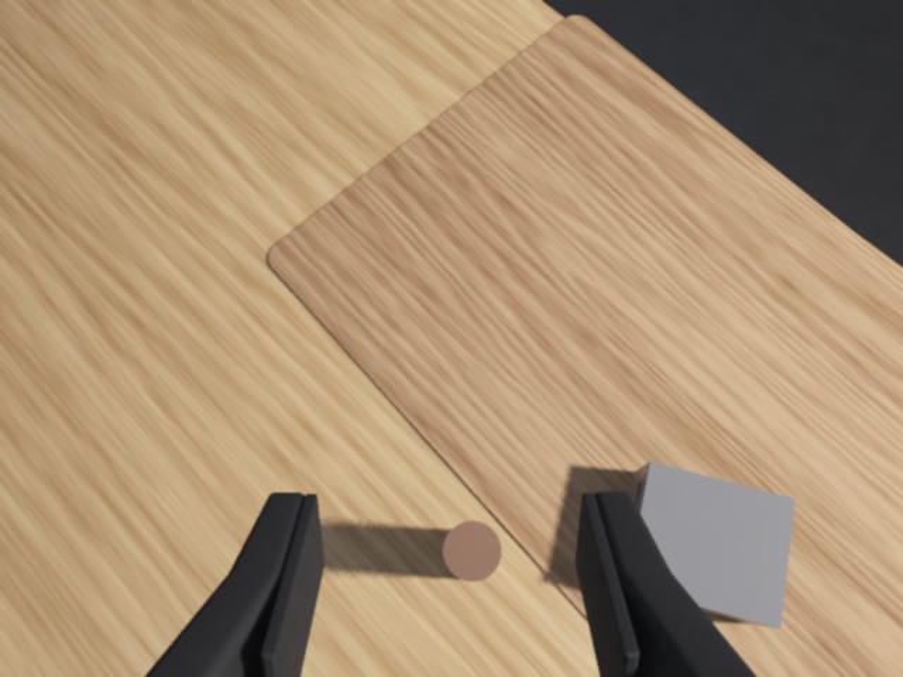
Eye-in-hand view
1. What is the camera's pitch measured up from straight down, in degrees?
19
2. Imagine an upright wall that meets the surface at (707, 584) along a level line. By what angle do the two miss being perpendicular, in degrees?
0
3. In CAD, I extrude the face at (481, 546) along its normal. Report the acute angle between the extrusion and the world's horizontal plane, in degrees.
90
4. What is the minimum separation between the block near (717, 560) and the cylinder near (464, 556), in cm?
6.6
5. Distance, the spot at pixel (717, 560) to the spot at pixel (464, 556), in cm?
13.5
